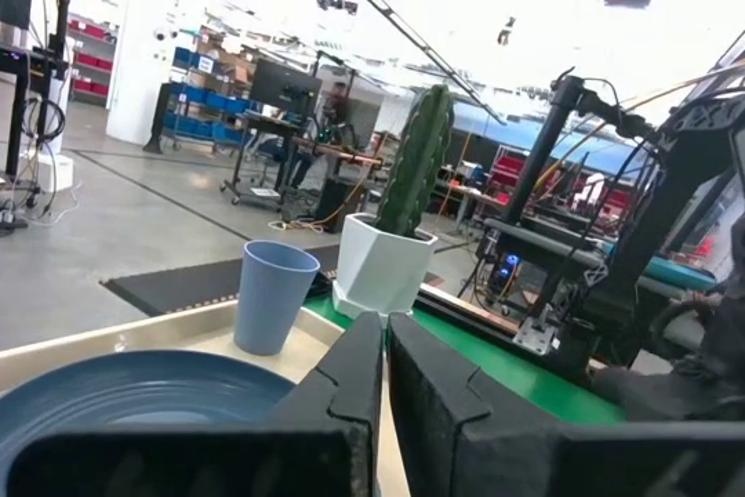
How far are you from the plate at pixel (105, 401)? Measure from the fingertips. Looks like 30.1 cm.
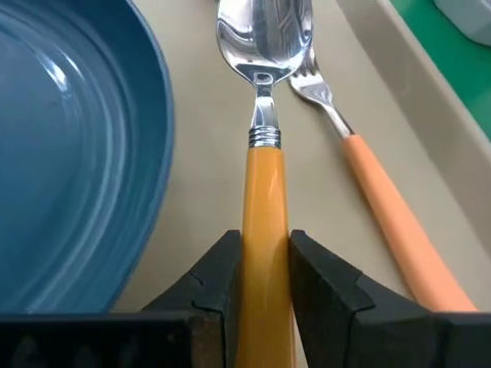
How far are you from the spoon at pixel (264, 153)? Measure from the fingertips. Looks like 3.1 cm.
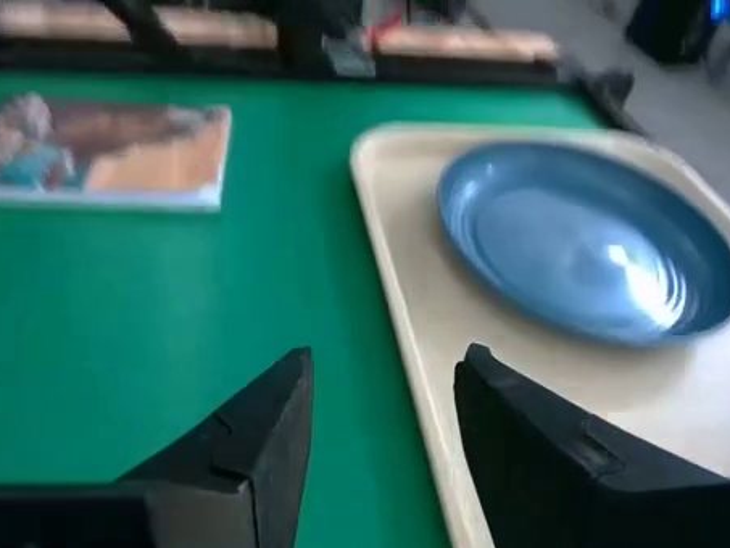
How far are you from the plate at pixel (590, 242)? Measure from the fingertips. Looks like 40.7 cm.
